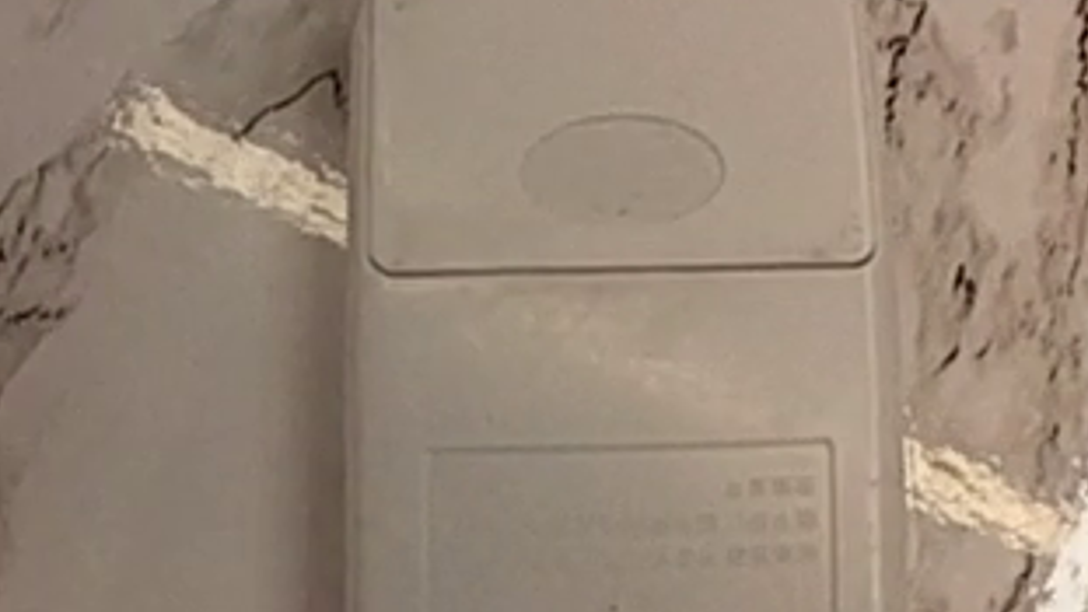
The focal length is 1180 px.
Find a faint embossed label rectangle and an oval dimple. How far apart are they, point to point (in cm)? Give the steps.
Faint embossed label rectangle: pixel (554, 543), depth: about 10.6 cm
Oval dimple: pixel (603, 166), depth: about 11.2 cm
Offset across the image: about 3.5 cm
Depth offset = 11.2 - 10.6 = 0.6 cm
Straight-line distance = sqrt(offset across the image^2 + depth offset^2) = sqrt(3.5^2 + 0.6^2) = 3.6 cm
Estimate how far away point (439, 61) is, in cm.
11.5
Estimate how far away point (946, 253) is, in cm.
12.7
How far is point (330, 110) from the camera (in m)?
0.133
